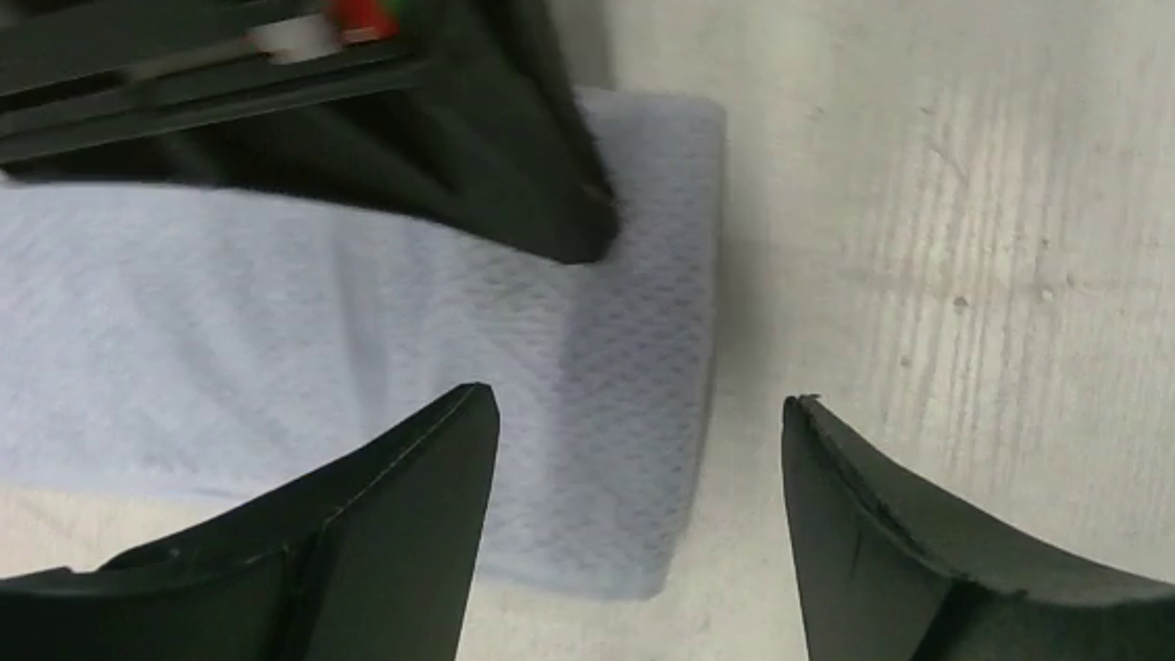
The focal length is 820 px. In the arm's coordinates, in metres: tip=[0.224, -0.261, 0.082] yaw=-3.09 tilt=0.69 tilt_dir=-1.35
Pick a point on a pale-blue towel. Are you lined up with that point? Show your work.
Pale-blue towel: pixel (251, 328)
Where the gripper would land, going straight down: (674, 341)
Gap right in the picture ≈ -0.121 m
Gap up in the picture ≈ -0.004 m
Picture right, in the arm's axes = (cos(yaw), sin(yaw)) = (cos(-3.09), sin(-3.09)) = (-0.999, -0.052)
Picture up, in the arm's axes = (-sin(yaw), cos(yaw)) = (0.052, -0.999)
Move = gap right × picture right + gap up × picture up = -0.121 × (-0.999, -0.052) + (-0.004) × (0.052, -0.999) = (0.121, 0.010) m
Goal = tip + move = (0.224, -0.261) + (0.121, 0.010) = (0.345, -0.251) m
Distance to move = √(0.121² + 0.010²) = 0.121 m
Lined up (within 0.02 m)? 0.121 ≥ 0.02, so no
